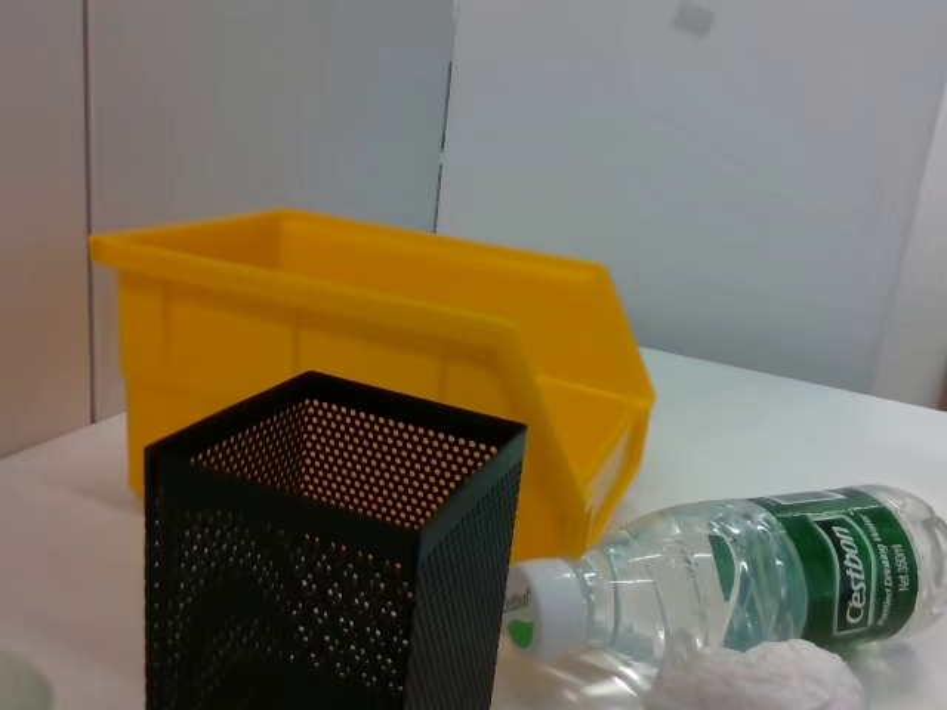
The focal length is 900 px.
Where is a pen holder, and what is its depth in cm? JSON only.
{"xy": [327, 562], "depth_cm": 20.0}
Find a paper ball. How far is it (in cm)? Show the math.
Location: (762, 688)
Edge pixels: (657, 672), (853, 672)
Size in the image = 853 − 657 = 196 px
Physical size ≈ 6.5 cm
Depth = focal length × physical size ÷ size in the image = 900 × 6.5 ÷ 196 = 29.8 cm
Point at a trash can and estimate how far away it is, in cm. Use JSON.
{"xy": [372, 357], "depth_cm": 36.0}
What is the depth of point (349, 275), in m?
0.499
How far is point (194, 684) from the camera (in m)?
0.226
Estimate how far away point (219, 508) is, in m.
0.208
